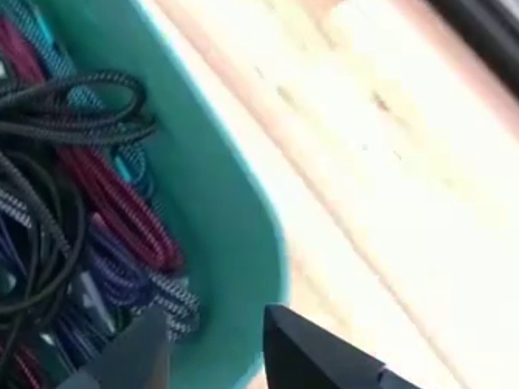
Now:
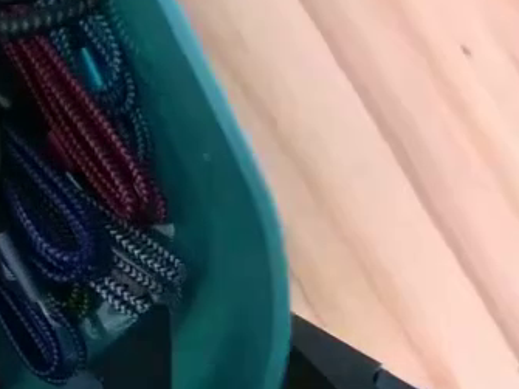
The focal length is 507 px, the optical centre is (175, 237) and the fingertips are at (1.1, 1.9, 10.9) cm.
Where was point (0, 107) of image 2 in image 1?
[79, 193]
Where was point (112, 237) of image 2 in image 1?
[157, 273]
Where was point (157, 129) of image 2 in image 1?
[169, 207]
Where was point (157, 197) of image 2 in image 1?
[177, 251]
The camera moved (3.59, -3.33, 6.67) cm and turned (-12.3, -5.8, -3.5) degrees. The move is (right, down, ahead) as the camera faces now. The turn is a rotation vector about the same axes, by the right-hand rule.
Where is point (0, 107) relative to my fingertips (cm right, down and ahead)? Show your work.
Match in image 1: (79, 193)
Lens distortion: small
Without the rotation = (79, 193) rotated by (12.3, 5.8, 3.5) degrees = (135, 76)
Parallax in x = 135 - 0 = 135 px
Pixels from centre = 135 - 175 = -40 px
Depth = (focal length * move right - pixels from centre * move ahead) / parallax = (507 * 3.59 - (-40) * 6.67) / 135 = (1820.13 - (-266.8)) / 135 = 2086.93 / 135 = 15.5 cm
Right of the camera = (x - centre x) * depth / focal length = (0 - 175) * 15.5 / 507 = -5.4 cm
Down from the camera = (y - centre y) * depth / focal length = (107 - 237) * 15.5 / 507 = -4.0 cm
Offset = (right, down, depth) - fingertips = (-5.4, -4.0, 15.5) - (1.1, 1.9, 10.9) = (-6.5, -5.9, 4.6) cm
Is that point where the fingertips would close? no
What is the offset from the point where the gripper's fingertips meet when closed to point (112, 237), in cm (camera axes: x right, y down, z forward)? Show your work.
Match in image 1: (157, 273)
Lens distortion: small
Without the rotation = (157, 273) rotated by (12.3, 5.8, 3.5) degrees = (210, 164)
Parallax in x = 210 - 112 = 98 px
Pixels from centre = 210 - 175 = 35 px
Depth = (focal length * move right - pixels from centre * move ahead) / parallax = (507 * 3.59 - 35 * 6.67) / 98 = (1820.13 - 233.45) / 98 = 1586.68 / 98 = 16.2 cm
Right of the camera = (x - centre x) * depth / focal length = (112 - 175) * 16.2 / 507 = -2.0 cm
Down from the camera = (y - centre y) * depth / focal length = (237 - 237) * 16.2 / 507 = 0.0 cm
Offset = (right, down, depth) - fingertips = (-2.0, 0.0, 16.2) - (1.1, 1.9, 10.9) = (-3.1, -1.9, 5.3) cm
Is that point where the fingertips would close? no
